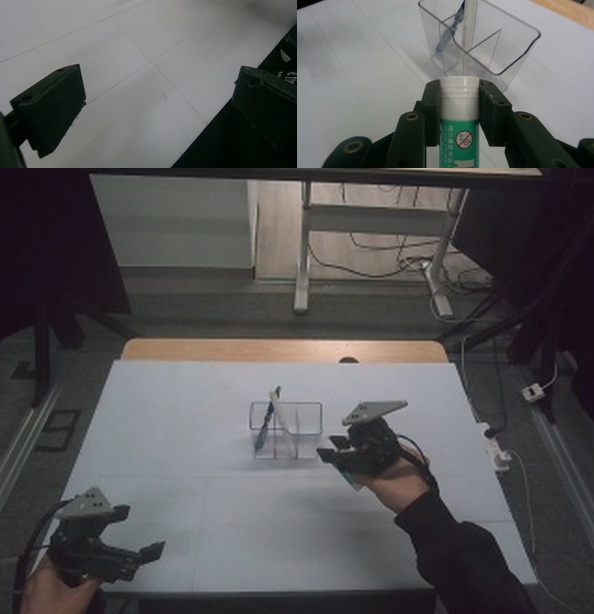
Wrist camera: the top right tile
The distance from the toothbrush seen at [467, 24] to the spot at [554, 120] is 17.0 cm.
The toothbrush seen at [467, 24] is at a depth of 18.3 cm.
Looking through the camera, the spot at [554, 120] is about 20.1 cm away.
